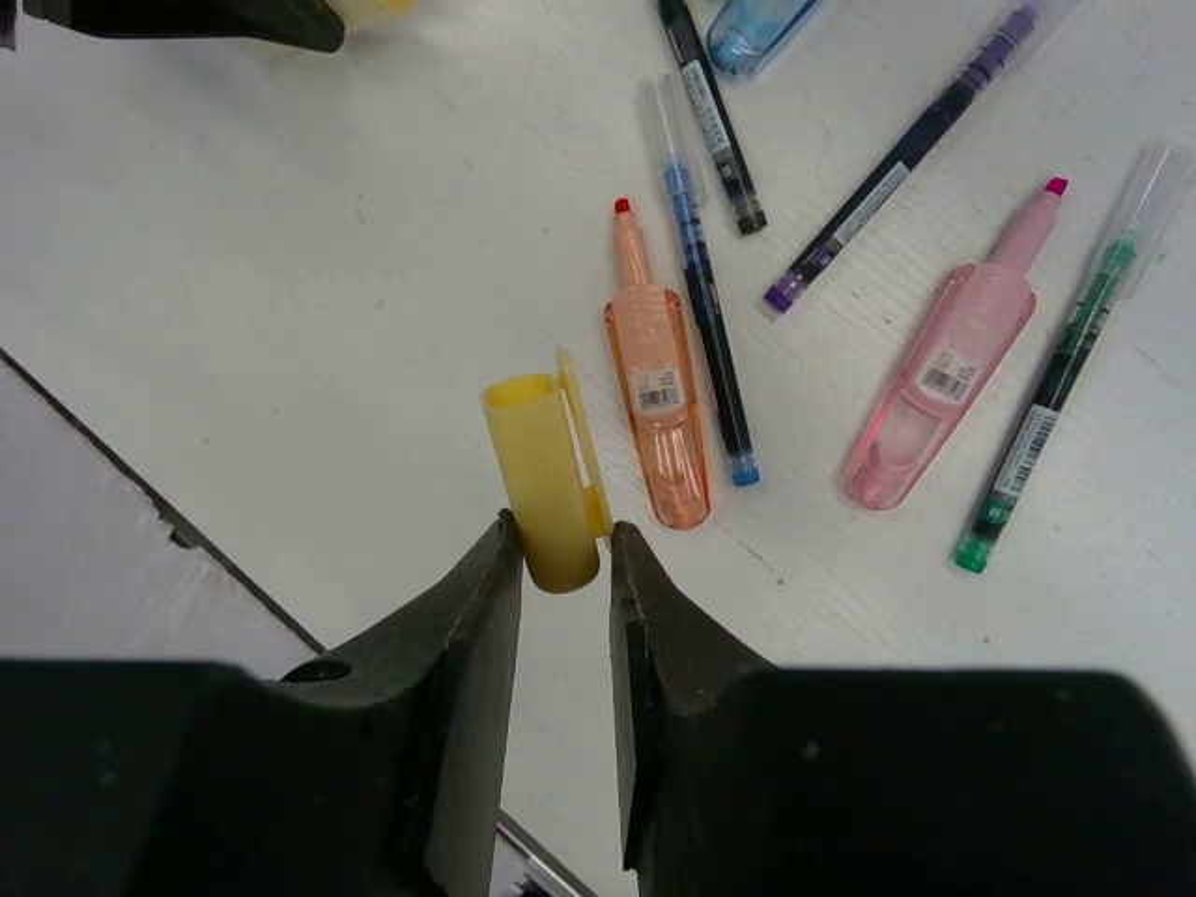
Check the length of the pink marker @ (985, 303).
0.117 metres
What is the distance between the camera and the yellow cap @ (563, 514)?
0.136 metres
narrower than 0.01 metres, the orange marker @ (645, 327)? Return a boolean.
false
In this image, is the pink marker @ (985, 303) narrower than 0.05 metres? Return a boolean.
true
If I'm looking through this camera, how far away is the pink marker @ (985, 303)?
0.226 metres
Depth of the green pen @ (1140, 223) from the viewer?
0.220 metres
